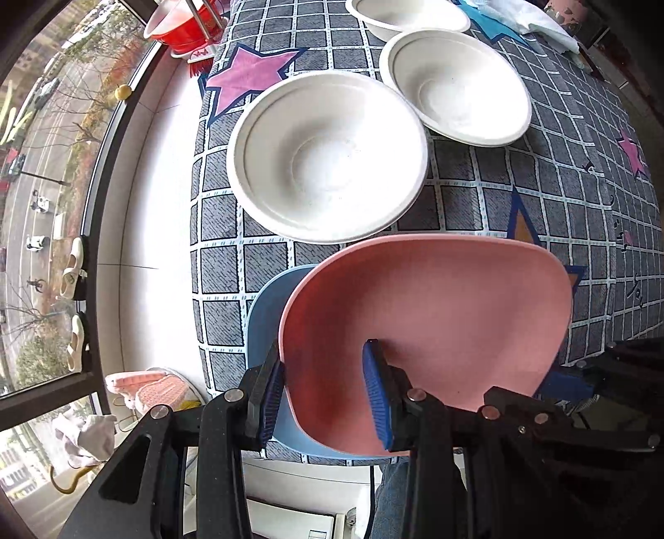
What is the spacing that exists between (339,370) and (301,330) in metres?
0.036

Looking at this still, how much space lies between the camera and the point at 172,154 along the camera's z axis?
2.868 ft

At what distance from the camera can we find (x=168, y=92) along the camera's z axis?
2.880 ft

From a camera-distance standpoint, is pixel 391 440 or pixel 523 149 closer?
pixel 391 440

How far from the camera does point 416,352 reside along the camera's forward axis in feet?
0.410

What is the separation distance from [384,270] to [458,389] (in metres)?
0.089

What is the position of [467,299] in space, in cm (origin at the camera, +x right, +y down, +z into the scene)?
(6.8, 0.9, 11.2)

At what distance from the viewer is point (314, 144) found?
0.193m

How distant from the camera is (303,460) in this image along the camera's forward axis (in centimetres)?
20.2

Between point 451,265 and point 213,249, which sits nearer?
point 451,265

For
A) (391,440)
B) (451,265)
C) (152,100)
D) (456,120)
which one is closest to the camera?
(391,440)

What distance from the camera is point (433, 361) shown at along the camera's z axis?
12.6 cm

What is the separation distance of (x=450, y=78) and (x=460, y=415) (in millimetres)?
284

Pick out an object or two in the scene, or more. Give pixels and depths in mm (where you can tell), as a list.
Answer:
- pink plate (436,315): 117 mm
- blue plate (266,315)

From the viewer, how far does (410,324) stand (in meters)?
0.120

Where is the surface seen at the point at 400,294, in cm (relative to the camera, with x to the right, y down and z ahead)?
(3.3, 0.6, 11.5)

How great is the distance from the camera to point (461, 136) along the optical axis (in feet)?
0.512

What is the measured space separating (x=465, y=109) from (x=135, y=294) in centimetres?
122.7
